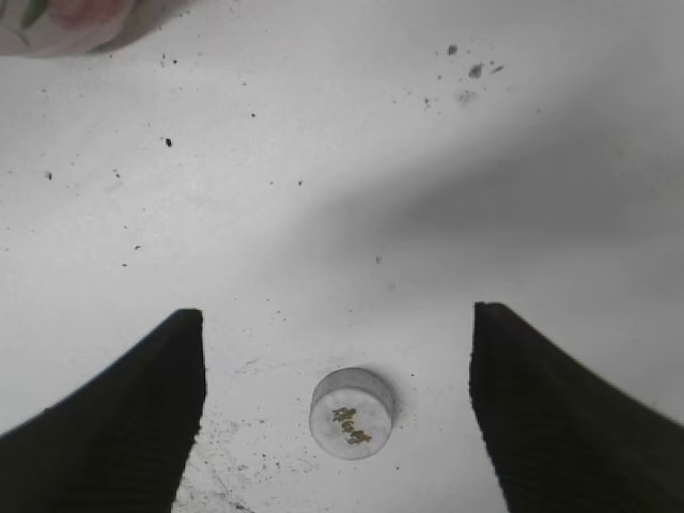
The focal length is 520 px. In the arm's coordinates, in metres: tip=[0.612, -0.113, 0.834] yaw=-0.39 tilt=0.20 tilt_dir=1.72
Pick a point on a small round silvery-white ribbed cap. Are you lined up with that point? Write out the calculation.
Small round silvery-white ribbed cap: at (350, 413)
Spot straight below the gripper: (353, 269)
Offset right in the picture: about -0.001 m
Offset up in the picture: about -0.048 m
Picture right, in the arm's axes = (cos(yaw), sin(yaw)) = (cos(-0.39), sin(-0.39)) = (0.925, -0.380)
Picture up, in the arm's axes = (-sin(yaw), cos(yaw)) = (0.380, 0.925)
Move = offset right * picture right + offset up * picture up = -0.001 * (0.925, -0.380) + (-0.048) * (0.380, 0.925) = (-0.019, -0.044) m
New position = tip + move = (0.612, -0.113) + (-0.019, -0.044) = (0.593, -0.157) m
Distance to move = sqrt((-0.019)^2 + (-0.044)^2) = 0.048 m
Lined up (within 0.02 m)? 0.048 >= 0.02, so no
